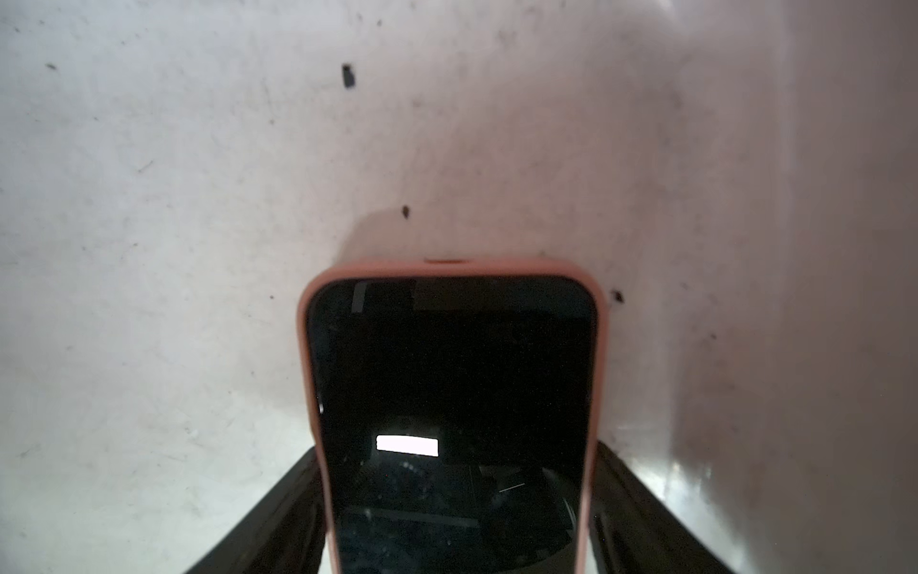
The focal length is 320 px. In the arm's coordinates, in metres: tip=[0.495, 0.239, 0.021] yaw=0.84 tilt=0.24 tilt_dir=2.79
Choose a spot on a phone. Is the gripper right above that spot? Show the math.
Phone: pixel (451, 355)
Going straight down, the gripper lands at: (454, 468)
Gap right in the image ~ -0.001 m
Gap up in the image ~ 0.037 m
Image right, in the arm's axes = (cos(yaw), sin(yaw)) = (cos(0.84), sin(0.84)) = (0.667, 0.745)
Image up, in the arm's axes = (-sin(yaw), cos(yaw)) = (-0.745, 0.667)
Move = gap right * image right + gap up * image up = -0.001 * (0.667, 0.745) + 0.037 * (-0.745, 0.667) = (-0.028, 0.024) m
Target = tip + move = (0.495, 0.239) + (-0.028, 0.024) = (0.467, 0.263) m
Length of the move = sqrt((-0.028)**2 + 0.024**2) = 0.037 m
Lined up (within 0.02 m)? 0.037 >= 0.02, so no
